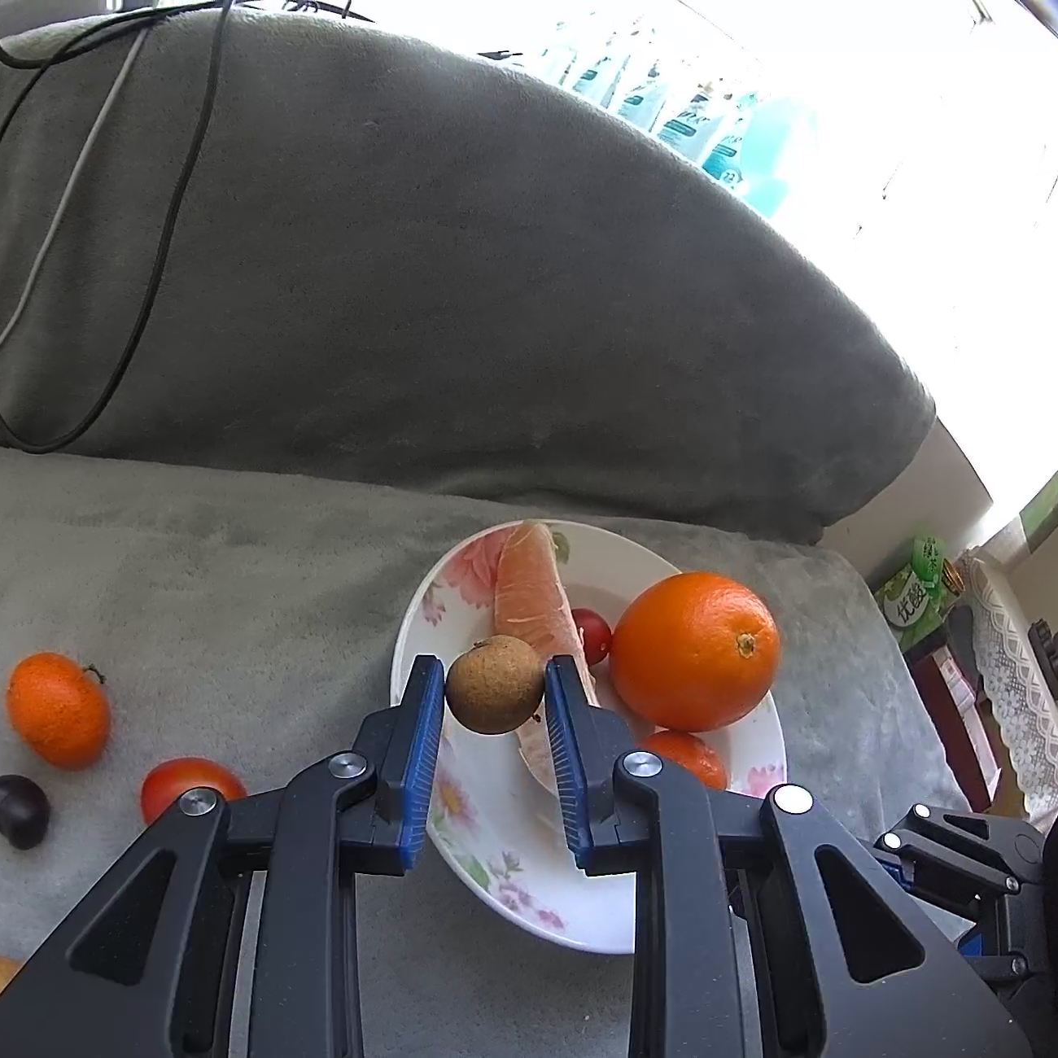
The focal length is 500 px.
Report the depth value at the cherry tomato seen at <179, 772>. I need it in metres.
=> Roughly 0.106 metres.
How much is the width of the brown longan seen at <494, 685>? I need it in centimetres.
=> Approximately 2.6 centimetres.
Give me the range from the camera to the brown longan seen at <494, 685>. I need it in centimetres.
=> About 11.7 centimetres from the camera.
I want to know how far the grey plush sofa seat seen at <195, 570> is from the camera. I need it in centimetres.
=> Estimated at 16.6 centimetres.
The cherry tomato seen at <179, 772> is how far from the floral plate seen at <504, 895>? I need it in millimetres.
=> Straight line: 96 millimetres.
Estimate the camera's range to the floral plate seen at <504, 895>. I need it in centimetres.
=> Depth: 11.4 centimetres.
